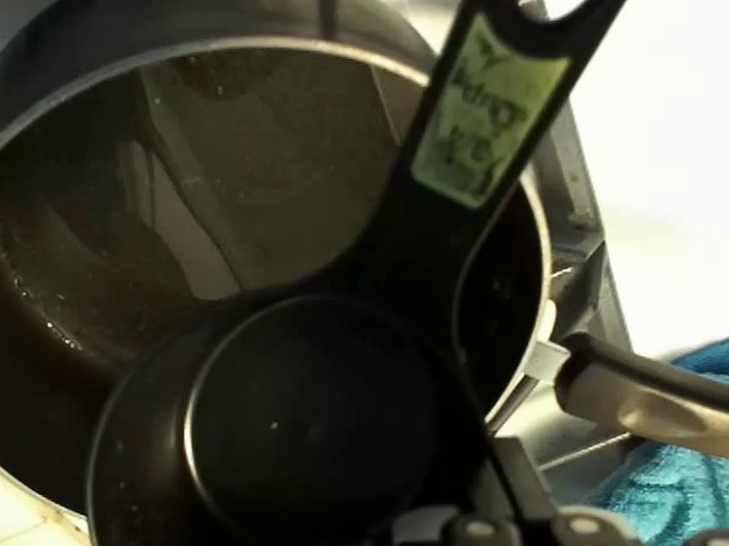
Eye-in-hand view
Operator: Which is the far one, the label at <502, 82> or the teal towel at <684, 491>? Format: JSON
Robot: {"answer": "teal towel"}
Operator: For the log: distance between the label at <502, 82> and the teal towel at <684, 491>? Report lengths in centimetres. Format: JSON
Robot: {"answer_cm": 35.4}
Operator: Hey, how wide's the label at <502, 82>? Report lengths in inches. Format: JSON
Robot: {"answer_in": 0.6}
